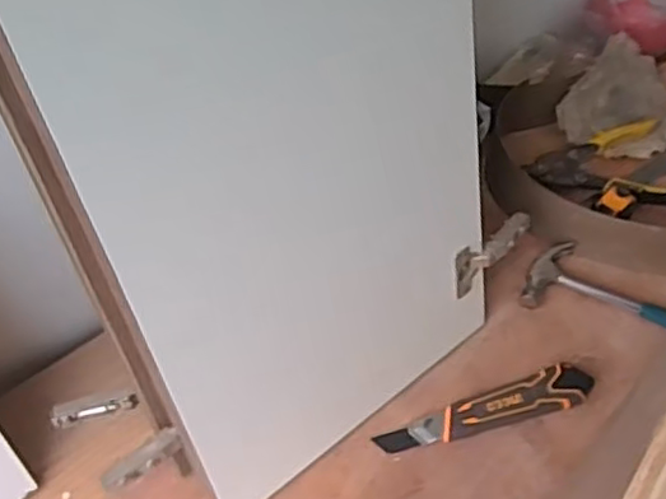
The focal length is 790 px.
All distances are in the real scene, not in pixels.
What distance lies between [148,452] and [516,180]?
511 mm

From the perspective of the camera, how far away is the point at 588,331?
860 millimetres

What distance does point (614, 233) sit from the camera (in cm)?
88.7

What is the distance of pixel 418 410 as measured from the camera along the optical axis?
2.623 feet

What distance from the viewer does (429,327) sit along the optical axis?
800mm

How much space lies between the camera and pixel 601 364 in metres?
0.839

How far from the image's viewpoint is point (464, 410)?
2.546ft

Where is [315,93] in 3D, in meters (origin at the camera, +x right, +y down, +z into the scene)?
(-0.015, -0.132, 0.668)

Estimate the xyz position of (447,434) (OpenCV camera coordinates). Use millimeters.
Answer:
(113, 183, 773)

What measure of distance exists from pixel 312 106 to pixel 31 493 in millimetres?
437

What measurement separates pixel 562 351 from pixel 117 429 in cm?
47.2

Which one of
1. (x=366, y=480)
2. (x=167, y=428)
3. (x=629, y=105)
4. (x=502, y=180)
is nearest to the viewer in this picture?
(x=167, y=428)

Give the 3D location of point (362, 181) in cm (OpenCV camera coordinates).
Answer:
(2.6, -6.1, 70.4)

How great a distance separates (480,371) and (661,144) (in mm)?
451

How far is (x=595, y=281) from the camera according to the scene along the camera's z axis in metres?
0.900

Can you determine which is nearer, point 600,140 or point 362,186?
point 362,186

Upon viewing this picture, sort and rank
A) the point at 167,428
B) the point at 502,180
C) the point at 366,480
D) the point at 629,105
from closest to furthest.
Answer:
the point at 167,428
the point at 366,480
the point at 502,180
the point at 629,105

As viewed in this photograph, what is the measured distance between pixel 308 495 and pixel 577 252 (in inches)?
16.71

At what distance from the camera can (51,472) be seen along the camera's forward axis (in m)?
0.755

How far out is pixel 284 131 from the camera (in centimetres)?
67.7

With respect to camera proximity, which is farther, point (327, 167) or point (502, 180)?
point (502, 180)

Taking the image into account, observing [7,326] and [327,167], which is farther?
[7,326]

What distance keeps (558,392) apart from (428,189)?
25.5 cm
